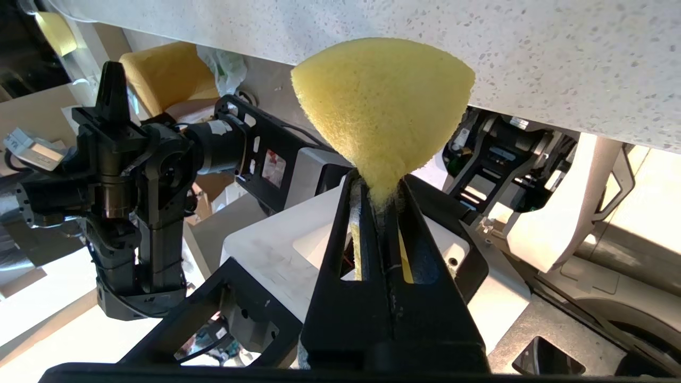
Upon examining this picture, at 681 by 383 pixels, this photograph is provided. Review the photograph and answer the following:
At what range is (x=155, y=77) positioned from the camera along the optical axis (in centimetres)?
194.0

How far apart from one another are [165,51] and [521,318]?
2.195 metres

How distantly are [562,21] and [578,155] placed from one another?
0.722 meters

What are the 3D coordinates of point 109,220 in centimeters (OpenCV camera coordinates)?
(-29.0, 3.5, 42.7)

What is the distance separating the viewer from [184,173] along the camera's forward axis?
494 millimetres

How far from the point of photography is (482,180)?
0.961 m

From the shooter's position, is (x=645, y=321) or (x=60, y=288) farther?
(x=60, y=288)

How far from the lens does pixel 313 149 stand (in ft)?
1.728

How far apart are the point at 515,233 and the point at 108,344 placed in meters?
3.687

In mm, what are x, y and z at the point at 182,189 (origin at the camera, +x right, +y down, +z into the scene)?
(-226, -4, 485)

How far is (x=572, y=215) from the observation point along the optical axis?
900 millimetres

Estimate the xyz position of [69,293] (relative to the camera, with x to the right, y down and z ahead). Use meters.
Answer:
(-2.728, 1.014, 3.417)

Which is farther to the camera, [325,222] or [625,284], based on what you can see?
[625,284]

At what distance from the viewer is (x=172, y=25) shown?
57.3 centimetres

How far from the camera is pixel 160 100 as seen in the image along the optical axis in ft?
6.532

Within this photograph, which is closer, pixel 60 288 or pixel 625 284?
pixel 625 284

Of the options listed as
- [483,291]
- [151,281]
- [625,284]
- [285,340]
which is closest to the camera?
[285,340]

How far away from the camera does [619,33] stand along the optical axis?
0.709ft

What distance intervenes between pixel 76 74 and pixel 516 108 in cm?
139.2

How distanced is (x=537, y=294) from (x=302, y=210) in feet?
0.899

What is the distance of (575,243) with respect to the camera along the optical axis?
0.936 metres

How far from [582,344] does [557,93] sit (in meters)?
0.274

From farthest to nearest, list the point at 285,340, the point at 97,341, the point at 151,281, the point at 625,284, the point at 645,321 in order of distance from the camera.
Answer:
the point at 97,341 > the point at 625,284 > the point at 645,321 > the point at 151,281 > the point at 285,340
